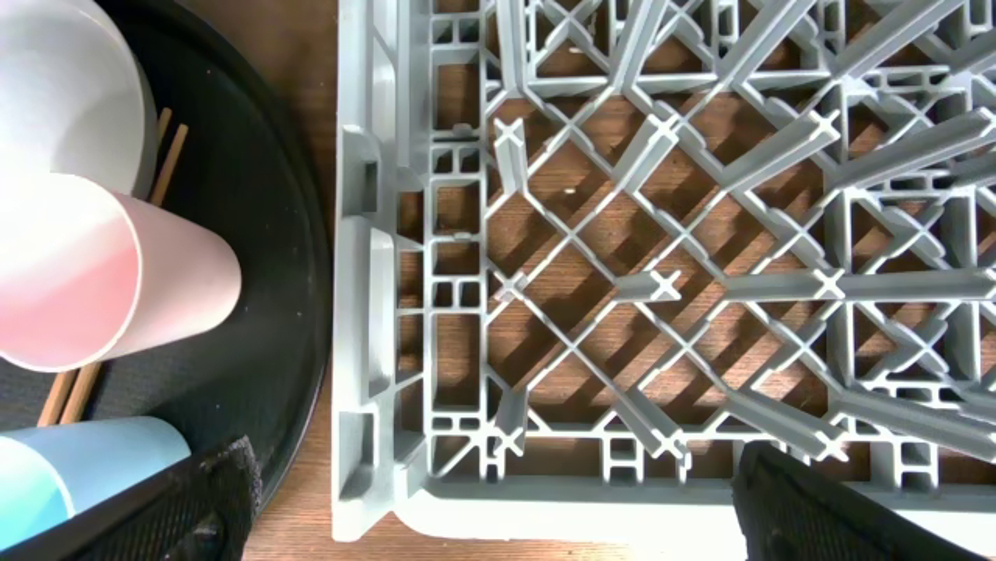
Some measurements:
how to center the jaws on the light-blue cup located at [70, 465]? left or right, up or down, how much
Report lengths in inches.
=> left: 6.8 in / down: 3.3 in
How far does the hand have to reach forward to get level with the pink cup located at [122, 278] (inches)?
=> 6.4 in
Compute the distance along the gripper's forward axis from the finger tips to the light-blue cup located at [70, 465]. Report lengths in inches.
=> 3.2 in
What's the sideways correction so the jaws line up with the pink cup located at [122, 278] (inches)?
=> left: 7.6 in
